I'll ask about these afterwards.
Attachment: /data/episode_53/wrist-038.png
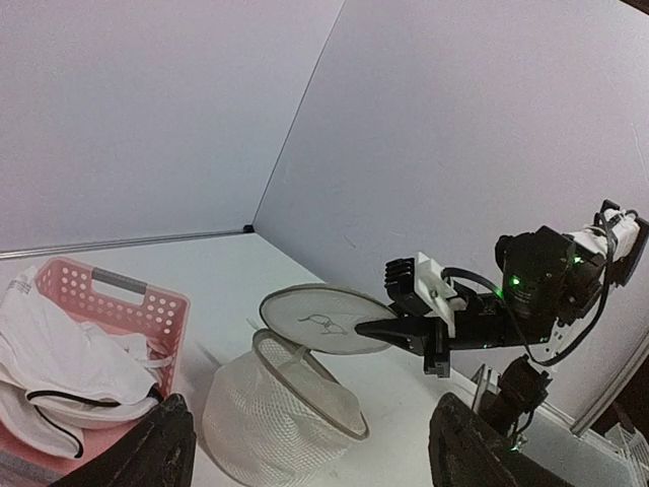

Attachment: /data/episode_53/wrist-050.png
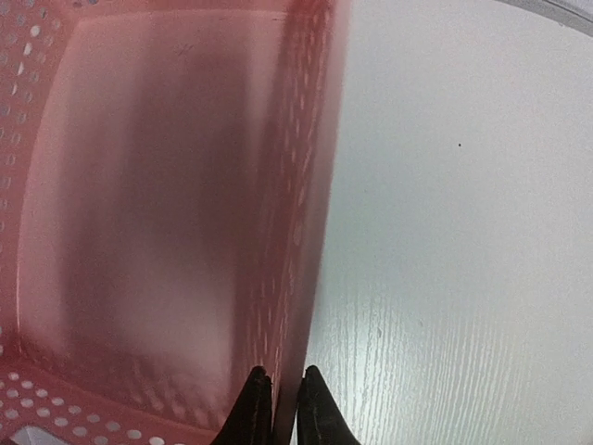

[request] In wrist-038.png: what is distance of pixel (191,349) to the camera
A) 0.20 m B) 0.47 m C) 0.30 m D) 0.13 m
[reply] B
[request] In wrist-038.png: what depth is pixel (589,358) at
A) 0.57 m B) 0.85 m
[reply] A
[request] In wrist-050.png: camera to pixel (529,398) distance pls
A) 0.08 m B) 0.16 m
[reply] B
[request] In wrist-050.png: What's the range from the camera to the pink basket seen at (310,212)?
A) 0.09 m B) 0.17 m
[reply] B
